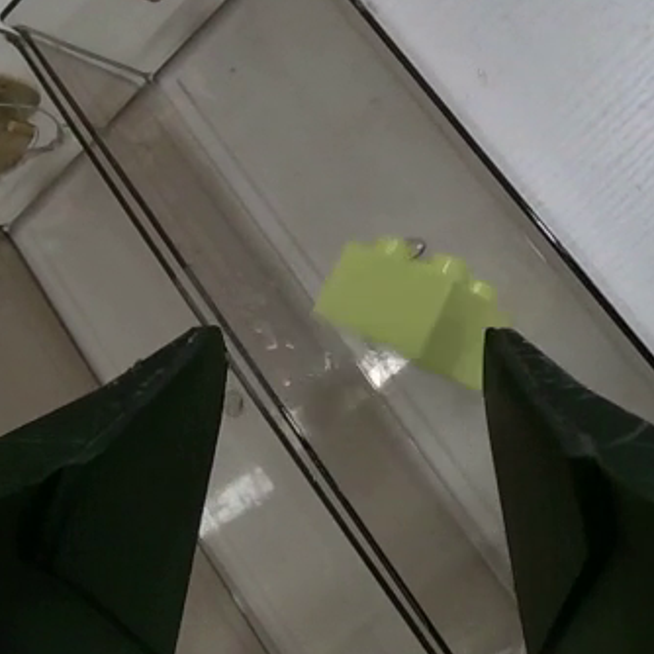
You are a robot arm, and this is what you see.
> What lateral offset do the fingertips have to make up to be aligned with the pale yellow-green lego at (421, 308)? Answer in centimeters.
1.8 right
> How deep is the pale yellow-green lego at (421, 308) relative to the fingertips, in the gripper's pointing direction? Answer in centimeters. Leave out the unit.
4.2
